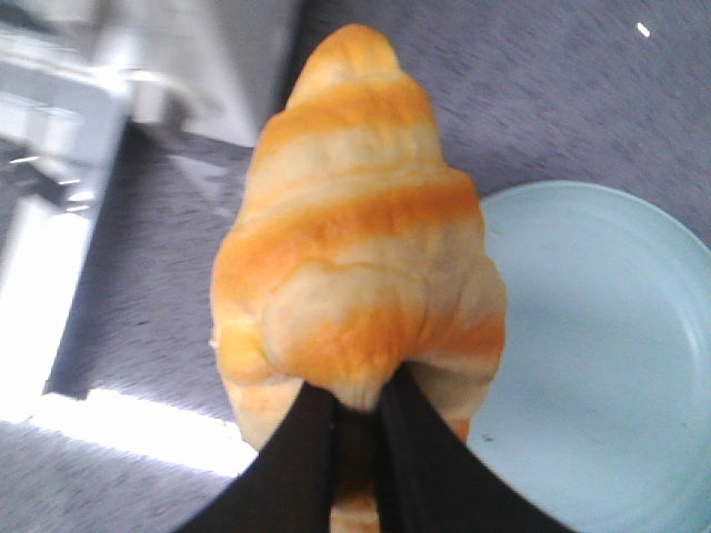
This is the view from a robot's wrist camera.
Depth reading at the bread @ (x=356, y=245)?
10.1 cm
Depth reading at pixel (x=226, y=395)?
28.9 cm
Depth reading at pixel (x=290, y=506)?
6.6 cm
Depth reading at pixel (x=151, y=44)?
18.2 cm
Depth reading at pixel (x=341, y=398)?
9.5 cm
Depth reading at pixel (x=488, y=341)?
11.8 cm
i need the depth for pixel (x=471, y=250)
11.7 cm
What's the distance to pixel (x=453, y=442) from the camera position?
8.2 cm
